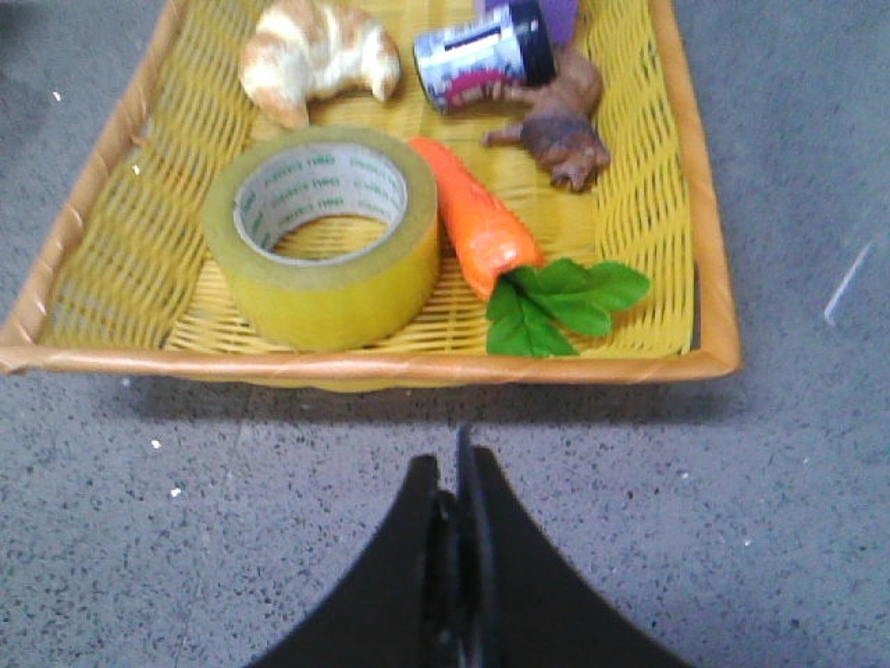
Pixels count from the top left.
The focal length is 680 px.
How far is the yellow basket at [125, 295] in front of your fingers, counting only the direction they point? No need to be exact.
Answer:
8 inches
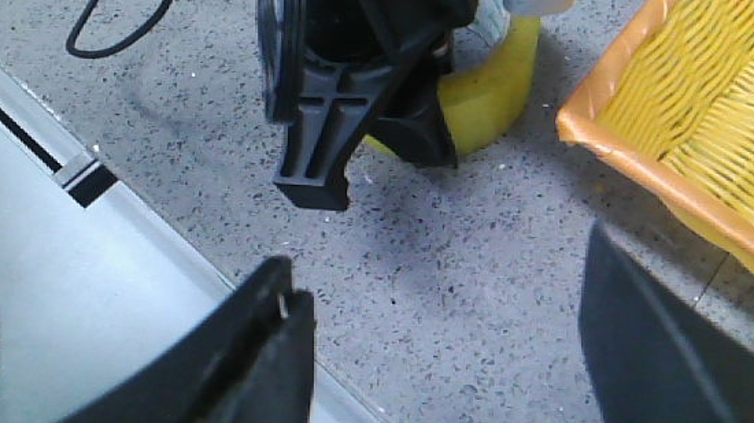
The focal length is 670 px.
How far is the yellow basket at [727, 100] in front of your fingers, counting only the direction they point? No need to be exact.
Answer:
9 inches
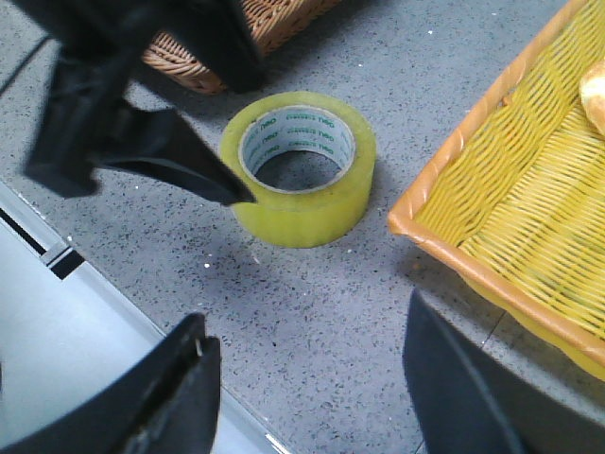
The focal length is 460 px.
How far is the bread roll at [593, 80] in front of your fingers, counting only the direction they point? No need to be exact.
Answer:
11 inches
